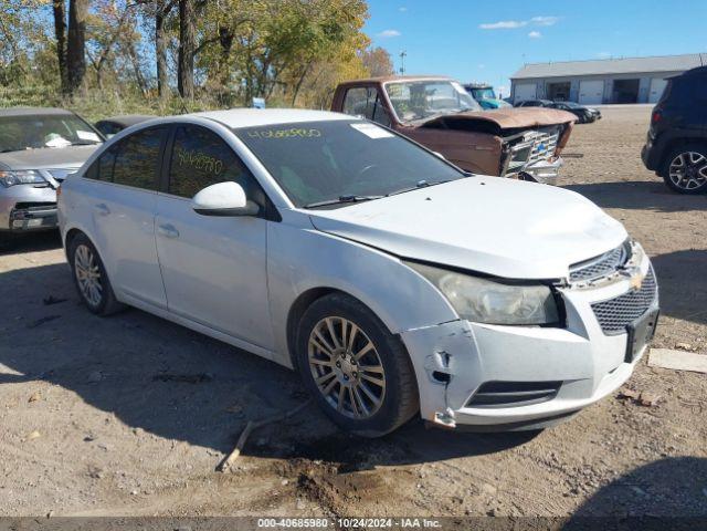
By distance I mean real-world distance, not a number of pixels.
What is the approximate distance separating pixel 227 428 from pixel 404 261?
1493mm

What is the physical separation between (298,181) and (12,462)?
2.23m

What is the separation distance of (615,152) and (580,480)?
16395mm

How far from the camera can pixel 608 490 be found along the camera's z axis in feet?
9.71

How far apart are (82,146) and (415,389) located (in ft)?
24.4

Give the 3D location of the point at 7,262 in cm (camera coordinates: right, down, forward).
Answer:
(-412, -3, 761)

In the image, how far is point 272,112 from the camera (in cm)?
475

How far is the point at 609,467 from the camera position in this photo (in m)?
3.13

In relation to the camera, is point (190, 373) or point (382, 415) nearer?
point (382, 415)

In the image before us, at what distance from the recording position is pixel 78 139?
909cm

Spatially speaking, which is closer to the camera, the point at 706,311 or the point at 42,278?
the point at 706,311

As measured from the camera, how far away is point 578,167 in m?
14.4

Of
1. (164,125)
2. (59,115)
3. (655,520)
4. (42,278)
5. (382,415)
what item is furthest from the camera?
(59,115)

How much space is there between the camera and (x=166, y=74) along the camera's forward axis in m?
22.2

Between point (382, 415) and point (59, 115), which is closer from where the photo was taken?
point (382, 415)

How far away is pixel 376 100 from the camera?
354 inches

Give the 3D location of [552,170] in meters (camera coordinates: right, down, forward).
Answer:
(2.59, -1.23, 8.31)

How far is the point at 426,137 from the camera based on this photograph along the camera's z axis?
8008 millimetres

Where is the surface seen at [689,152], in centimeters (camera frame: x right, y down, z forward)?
(516, -174, 980)

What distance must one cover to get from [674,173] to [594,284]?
811 centimetres

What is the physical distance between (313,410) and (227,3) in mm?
23317

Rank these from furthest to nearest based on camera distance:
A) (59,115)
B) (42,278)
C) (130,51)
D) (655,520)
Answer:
(130,51)
(59,115)
(42,278)
(655,520)

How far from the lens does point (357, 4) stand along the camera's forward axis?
3092 centimetres
